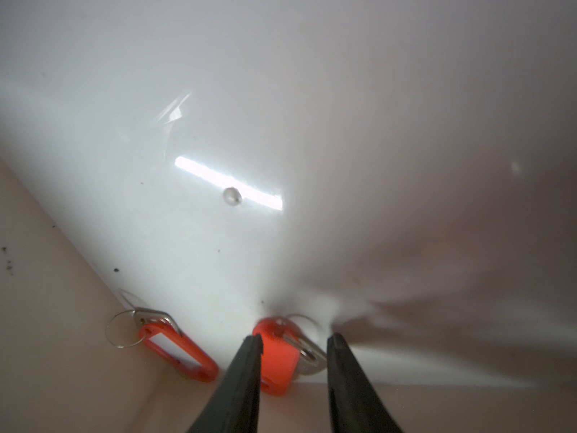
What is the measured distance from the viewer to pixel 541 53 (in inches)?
1.74

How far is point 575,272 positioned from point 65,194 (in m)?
0.17

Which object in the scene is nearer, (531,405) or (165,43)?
(165,43)

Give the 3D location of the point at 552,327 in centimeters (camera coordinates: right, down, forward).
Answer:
(7.7, 3.0, 7.1)

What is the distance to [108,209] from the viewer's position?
9.4cm

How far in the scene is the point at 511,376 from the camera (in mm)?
83

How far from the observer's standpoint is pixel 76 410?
10.6 cm

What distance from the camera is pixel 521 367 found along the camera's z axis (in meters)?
0.08

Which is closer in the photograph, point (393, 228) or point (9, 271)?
point (393, 228)

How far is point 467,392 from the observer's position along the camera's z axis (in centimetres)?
9.1

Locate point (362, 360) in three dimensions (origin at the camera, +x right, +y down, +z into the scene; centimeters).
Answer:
(3.0, 5.4, 9.9)

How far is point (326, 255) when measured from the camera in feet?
0.26

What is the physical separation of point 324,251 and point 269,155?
33mm

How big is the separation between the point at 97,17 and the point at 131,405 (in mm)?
154

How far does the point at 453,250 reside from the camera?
6.7 cm

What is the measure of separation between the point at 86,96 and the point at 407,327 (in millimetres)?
124

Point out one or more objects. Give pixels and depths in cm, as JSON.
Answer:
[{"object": "red-tagged key", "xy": [277, 359], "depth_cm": 10.3}]

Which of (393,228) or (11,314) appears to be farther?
(11,314)
